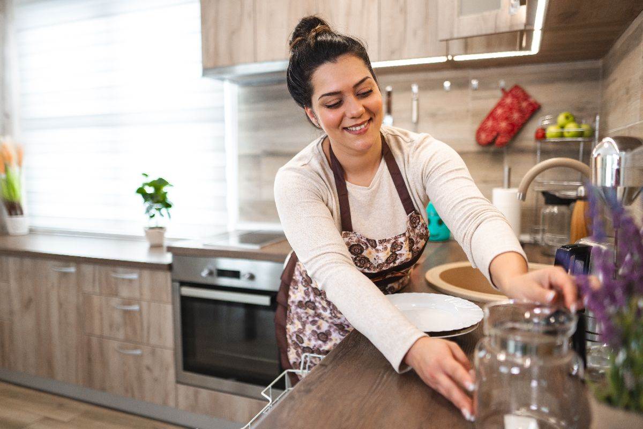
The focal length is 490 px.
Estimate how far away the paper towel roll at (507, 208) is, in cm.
217.8
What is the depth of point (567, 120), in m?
2.12
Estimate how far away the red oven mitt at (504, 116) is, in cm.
227.9
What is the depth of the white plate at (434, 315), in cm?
103.6
